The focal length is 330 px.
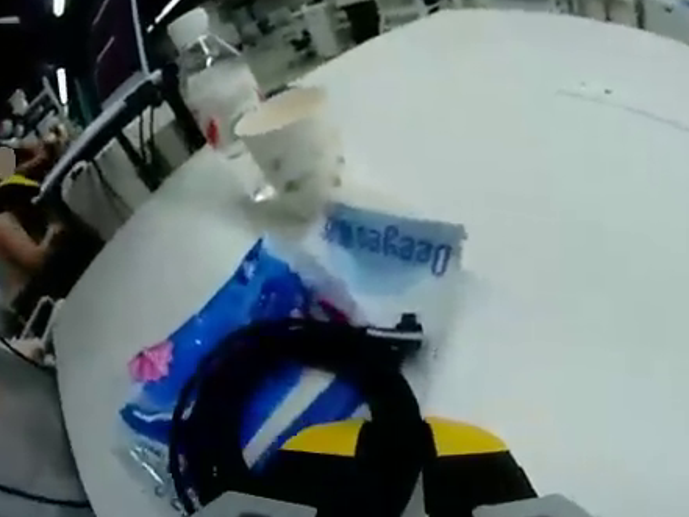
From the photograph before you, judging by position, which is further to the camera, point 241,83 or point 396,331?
point 241,83

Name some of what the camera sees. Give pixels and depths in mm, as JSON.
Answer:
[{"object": "blue packet", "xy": [197, 344], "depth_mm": 178}]

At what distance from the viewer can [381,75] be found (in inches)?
16.88

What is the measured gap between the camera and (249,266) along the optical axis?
0.20 meters

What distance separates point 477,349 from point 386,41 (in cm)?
68.1

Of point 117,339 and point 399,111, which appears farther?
point 399,111

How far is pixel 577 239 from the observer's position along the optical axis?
0.16 metres

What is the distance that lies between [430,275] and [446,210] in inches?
2.71

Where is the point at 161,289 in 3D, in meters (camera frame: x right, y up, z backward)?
(-0.165, -0.027, -0.264)

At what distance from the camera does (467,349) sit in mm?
144

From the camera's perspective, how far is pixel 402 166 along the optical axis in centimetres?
25.7

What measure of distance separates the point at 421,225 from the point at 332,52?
13.048 feet

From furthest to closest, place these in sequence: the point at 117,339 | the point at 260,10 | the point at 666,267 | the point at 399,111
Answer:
1. the point at 260,10
2. the point at 399,111
3. the point at 117,339
4. the point at 666,267

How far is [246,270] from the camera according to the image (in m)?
0.20

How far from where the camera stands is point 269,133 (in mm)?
184

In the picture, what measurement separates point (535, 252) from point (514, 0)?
2404 mm

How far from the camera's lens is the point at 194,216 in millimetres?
327

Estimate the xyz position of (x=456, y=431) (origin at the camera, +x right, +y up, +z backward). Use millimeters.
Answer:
(33, -54, -88)
